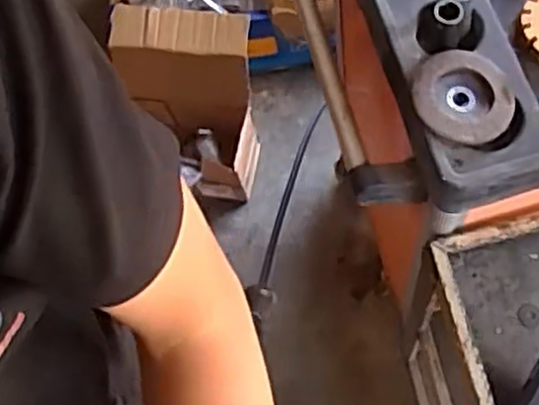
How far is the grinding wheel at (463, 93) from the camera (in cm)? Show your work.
Opposite edges: (412, 99), (515, 99)
Actual span ≈ 9.2 cm
Span in pixels = 515 − 412 = 103 px
Focal length ≈ 700 px
Depth = focal length × actual span ÷ span in pixels = 700 × 9.2 ÷ 103 = 62.5 cm
